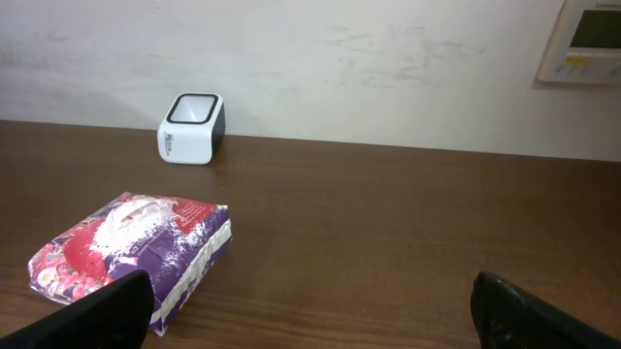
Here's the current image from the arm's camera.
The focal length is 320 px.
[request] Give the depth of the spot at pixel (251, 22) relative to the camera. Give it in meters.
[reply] The camera is 0.543 meters from the spot at pixel (251, 22).
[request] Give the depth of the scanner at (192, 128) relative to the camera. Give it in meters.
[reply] The camera is 0.505 meters from the scanner at (192, 128).
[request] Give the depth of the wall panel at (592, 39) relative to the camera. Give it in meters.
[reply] The camera is 0.493 meters from the wall panel at (592, 39).
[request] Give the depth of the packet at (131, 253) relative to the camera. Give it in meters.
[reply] The camera is 0.258 meters from the packet at (131, 253).
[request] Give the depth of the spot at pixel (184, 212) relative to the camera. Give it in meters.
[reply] The camera is 0.304 meters from the spot at pixel (184, 212).
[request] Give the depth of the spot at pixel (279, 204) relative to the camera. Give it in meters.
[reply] The camera is 0.435 meters from the spot at pixel (279, 204).
